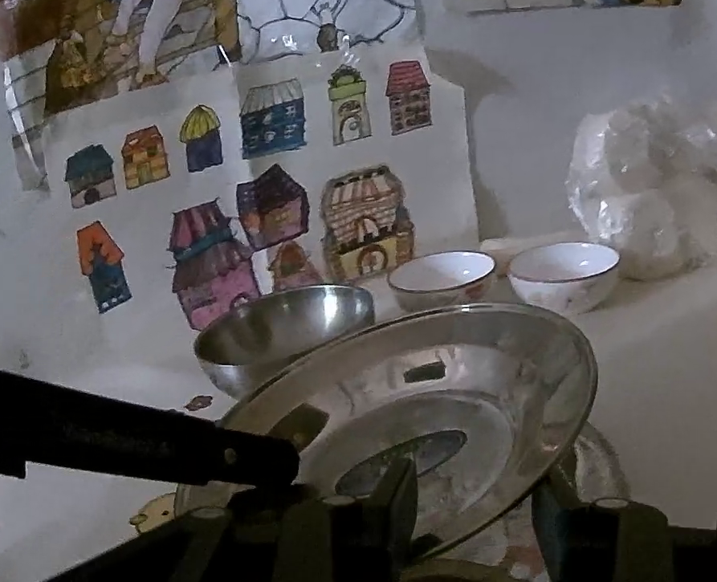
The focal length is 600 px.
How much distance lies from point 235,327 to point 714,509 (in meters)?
0.331

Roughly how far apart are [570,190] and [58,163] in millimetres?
444

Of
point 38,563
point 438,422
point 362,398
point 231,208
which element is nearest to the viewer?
point 438,422

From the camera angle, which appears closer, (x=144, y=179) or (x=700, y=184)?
(x=700, y=184)

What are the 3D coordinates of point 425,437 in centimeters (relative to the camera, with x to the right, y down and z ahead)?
(2.1, 4.8, 18.9)

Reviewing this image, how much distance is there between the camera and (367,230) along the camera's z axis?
523 millimetres

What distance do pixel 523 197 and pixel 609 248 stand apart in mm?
117

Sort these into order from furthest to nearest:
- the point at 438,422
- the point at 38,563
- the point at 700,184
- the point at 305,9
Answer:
the point at 305,9 → the point at 700,184 → the point at 38,563 → the point at 438,422

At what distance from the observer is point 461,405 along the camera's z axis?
191 millimetres

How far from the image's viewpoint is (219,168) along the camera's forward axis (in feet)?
1.610

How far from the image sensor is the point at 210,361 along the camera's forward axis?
38.0 centimetres

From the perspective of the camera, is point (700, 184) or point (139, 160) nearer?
point (700, 184)

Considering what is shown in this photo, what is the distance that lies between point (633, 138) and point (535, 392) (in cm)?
33.6

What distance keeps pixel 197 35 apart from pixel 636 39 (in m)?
0.401

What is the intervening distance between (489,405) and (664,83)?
48.1cm

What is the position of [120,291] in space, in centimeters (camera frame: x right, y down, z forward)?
(-21.8, -0.2, 51.2)

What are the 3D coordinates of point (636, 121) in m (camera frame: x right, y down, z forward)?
(0.212, -0.137, 0.418)

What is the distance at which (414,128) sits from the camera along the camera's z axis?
50.1 centimetres

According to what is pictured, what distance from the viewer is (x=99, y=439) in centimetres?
14.0

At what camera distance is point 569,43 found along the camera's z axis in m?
0.489

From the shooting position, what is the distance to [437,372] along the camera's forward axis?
0.676 feet

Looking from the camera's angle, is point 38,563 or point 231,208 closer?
point 38,563

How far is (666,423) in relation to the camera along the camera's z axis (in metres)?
0.279
